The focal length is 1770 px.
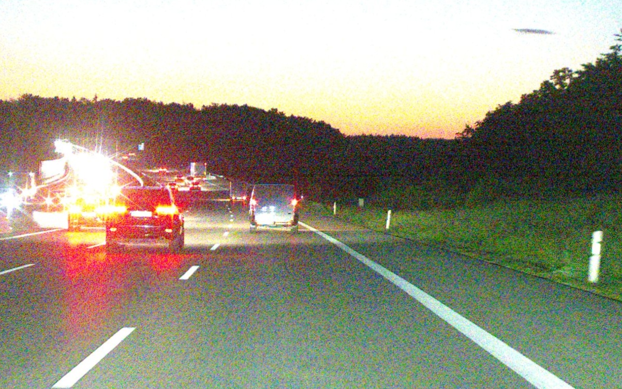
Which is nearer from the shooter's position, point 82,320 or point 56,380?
point 56,380

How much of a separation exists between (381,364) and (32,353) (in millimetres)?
3267

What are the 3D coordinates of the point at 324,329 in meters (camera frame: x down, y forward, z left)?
(1.48, 19.52, -0.15)

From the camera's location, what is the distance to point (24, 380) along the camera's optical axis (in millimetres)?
14058

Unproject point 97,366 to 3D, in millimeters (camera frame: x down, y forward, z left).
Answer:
(1477, 15290, 1849)

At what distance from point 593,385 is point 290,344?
4228mm

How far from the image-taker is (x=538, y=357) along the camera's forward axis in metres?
16.8

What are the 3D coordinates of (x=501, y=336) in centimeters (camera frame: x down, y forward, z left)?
(152, 1899, -203)

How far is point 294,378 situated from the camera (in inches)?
572

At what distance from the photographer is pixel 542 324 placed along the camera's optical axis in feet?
68.6

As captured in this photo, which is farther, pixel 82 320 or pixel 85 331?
pixel 82 320

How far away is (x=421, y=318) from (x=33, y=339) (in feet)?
18.5

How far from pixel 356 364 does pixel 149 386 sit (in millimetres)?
2568

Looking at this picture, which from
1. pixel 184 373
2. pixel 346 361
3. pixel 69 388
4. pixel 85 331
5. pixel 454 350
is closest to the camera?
pixel 69 388

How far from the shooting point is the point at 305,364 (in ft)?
51.5

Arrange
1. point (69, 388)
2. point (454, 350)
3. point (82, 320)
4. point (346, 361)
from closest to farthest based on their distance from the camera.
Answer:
1. point (69, 388)
2. point (346, 361)
3. point (454, 350)
4. point (82, 320)

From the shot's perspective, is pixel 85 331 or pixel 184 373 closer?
pixel 184 373

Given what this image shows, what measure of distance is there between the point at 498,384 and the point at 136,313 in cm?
835

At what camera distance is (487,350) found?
1744 cm

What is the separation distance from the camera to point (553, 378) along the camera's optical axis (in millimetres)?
14858

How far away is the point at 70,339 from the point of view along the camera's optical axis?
1803cm

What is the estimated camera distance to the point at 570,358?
16.8 metres

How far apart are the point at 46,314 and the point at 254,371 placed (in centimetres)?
703
